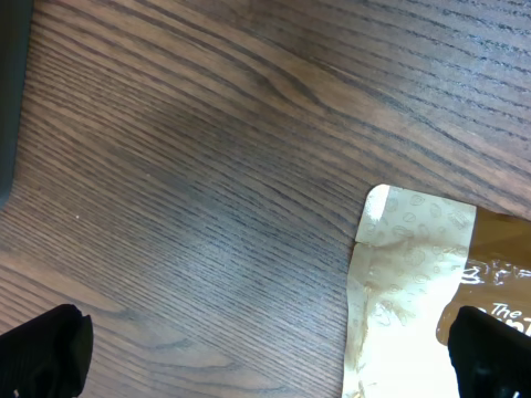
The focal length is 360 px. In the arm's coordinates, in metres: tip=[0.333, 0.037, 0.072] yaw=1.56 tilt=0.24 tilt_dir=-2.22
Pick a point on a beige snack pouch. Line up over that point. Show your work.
Beige snack pouch: at (447, 255)
Going straight down, the gripper lands at: (289, 218)
Error right in the image ≈ 0.071 m
Error up in the image ≈ -0.010 m
Image right, in the arm's axes = (cos(yaw), sin(yaw)) = (cos(1.56), sin(1.56)) = (0.011, 1.000)
Image up, in the arm's axes = (-sin(yaw), cos(yaw)) = (-1.000, 0.011)
Move = error right × image right + error up × image up = 0.071 × (0.011, 1.000) + (-0.010) × (-1.000, 0.011) = (0.011, 0.071) m
Target = tip + move = (0.333, 0.037) + (0.011, 0.071) = (0.344, 0.108) m
Distance to move = √(0.011² + 0.071²) = 0.072 m
Lined up before moving (within 0.02 m)? 0.072 ≥ 0.02, so no
